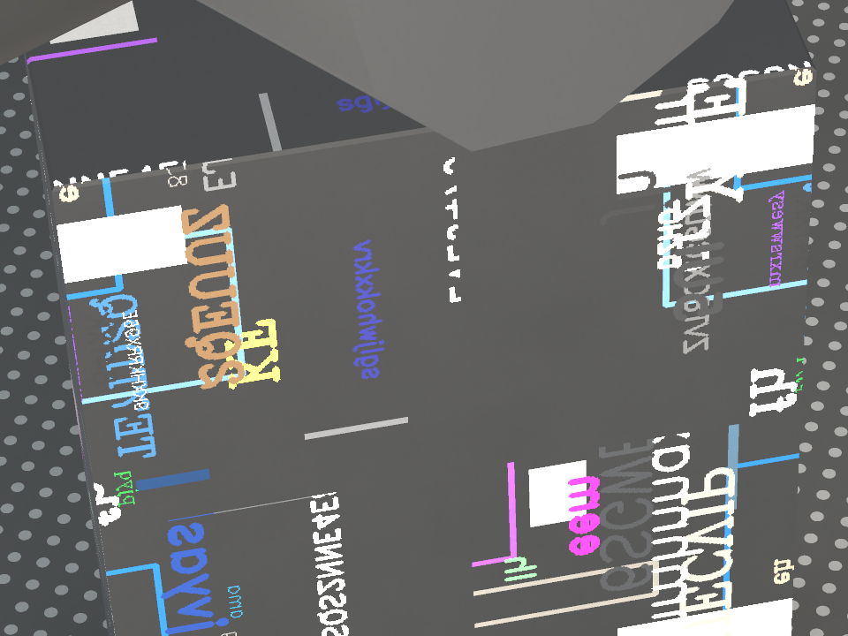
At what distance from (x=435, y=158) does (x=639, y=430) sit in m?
0.102

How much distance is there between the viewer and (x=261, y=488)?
0.835m

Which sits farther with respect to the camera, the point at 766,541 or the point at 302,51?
the point at 766,541

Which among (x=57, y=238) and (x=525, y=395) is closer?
(x=57, y=238)

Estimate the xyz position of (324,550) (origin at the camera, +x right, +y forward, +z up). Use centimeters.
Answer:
(-2.3, 85.3, -5.4)

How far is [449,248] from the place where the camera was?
0.796m

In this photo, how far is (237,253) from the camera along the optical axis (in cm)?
78.5

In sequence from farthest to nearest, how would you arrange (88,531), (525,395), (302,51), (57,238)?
(88,531) > (525,395) > (57,238) > (302,51)

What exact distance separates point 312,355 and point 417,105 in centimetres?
39.3

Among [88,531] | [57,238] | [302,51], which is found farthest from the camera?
[88,531]

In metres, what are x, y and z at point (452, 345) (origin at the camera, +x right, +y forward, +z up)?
(0.006, 0.816, -0.006)

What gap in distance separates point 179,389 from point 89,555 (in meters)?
0.171

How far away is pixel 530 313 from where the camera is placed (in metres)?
0.814

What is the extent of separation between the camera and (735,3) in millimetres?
798

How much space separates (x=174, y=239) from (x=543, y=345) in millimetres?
93

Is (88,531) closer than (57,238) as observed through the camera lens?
No

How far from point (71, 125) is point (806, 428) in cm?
28.8

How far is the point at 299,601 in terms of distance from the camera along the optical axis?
863mm

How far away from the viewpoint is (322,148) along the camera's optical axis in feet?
2.526

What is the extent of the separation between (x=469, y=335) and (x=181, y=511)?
0.078 metres

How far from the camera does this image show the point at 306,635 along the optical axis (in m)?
0.871

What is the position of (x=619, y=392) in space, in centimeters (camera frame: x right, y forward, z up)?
(4.4, 83.6, -1.7)

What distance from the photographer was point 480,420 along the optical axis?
834mm
